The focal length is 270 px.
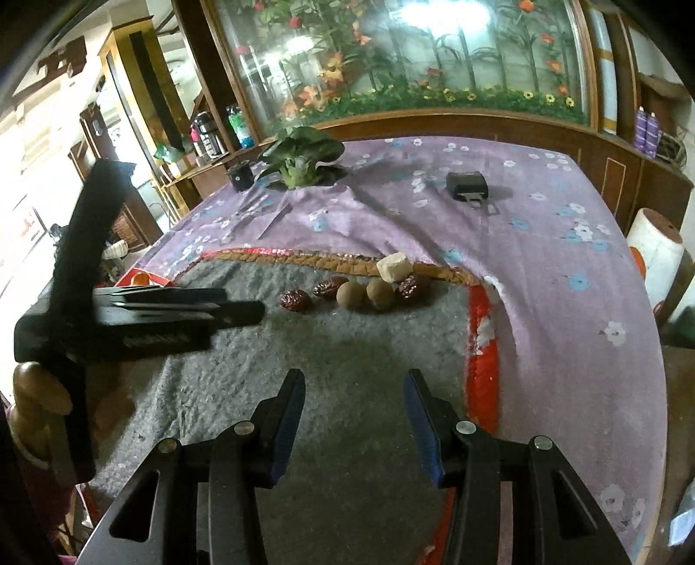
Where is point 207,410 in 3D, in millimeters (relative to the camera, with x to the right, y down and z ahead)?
(-114, 82, 182)

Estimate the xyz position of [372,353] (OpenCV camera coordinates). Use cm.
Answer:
(1.6, 3.1, 18.3)

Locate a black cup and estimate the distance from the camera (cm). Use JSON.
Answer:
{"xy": [241, 176], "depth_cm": 54.5}

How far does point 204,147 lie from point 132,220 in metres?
2.376

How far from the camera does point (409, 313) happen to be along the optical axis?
0.645 ft

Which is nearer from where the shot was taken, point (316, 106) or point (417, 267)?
point (417, 267)

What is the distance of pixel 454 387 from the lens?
5.88 inches

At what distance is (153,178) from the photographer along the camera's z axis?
5.258 feet

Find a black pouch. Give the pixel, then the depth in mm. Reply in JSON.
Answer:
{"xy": [466, 186], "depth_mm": 283}

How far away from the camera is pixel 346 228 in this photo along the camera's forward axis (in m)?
0.297

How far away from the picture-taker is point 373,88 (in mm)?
983

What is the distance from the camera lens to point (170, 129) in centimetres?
148.1

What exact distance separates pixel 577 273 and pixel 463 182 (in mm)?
177

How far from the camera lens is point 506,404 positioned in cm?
13.3

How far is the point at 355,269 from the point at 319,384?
0.359 ft

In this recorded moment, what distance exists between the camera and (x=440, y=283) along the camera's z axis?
195 mm

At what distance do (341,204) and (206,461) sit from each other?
337mm

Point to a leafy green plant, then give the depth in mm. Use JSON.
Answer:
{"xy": [304, 161], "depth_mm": 362}

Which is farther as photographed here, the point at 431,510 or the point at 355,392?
the point at 355,392

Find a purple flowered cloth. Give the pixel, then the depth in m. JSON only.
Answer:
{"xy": [543, 243], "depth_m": 0.212}

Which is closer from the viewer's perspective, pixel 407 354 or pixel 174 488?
pixel 174 488
